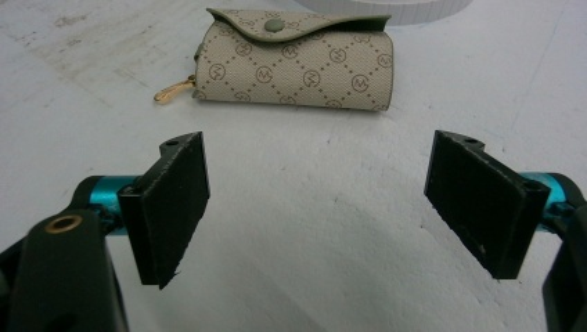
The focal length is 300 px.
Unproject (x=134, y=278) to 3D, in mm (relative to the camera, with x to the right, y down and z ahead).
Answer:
(-61, 44, 115)

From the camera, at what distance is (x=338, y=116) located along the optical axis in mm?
162

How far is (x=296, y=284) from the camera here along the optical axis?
114 mm

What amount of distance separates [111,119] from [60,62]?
71 mm

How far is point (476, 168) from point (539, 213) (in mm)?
18

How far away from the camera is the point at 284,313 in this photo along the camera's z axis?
10.8cm

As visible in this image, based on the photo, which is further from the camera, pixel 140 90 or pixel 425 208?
pixel 140 90

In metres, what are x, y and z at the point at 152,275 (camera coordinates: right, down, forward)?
(-0.034, 0.027, 0.073)

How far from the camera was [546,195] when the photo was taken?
6.7 cm

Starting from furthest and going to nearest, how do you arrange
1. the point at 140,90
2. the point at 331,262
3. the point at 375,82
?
the point at 140,90, the point at 375,82, the point at 331,262

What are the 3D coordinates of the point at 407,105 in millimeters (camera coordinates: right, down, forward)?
(63, -33, 166)

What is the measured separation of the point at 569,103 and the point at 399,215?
0.13m

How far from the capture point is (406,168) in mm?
143

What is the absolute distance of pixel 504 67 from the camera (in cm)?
18.4

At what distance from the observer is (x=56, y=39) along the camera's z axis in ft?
0.68

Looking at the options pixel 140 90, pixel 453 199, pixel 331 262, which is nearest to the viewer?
pixel 453 199

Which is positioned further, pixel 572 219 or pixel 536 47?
pixel 536 47

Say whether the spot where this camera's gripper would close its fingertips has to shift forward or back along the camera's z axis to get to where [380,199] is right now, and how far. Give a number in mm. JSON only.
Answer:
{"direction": "forward", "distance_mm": 21}

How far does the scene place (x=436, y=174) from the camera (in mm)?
99

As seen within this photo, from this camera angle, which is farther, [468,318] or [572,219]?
[468,318]

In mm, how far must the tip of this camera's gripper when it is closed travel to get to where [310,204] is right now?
23

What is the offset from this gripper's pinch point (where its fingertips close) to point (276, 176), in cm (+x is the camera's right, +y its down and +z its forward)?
(-1.7, -0.2, 2.8)

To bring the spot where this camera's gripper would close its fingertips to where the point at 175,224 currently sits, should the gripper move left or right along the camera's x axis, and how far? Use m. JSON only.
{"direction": "left", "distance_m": 0.041}

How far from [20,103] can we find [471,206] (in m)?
0.23

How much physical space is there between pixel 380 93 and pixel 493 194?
3.33 inches

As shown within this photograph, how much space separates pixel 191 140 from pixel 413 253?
0.09m

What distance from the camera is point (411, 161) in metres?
0.14
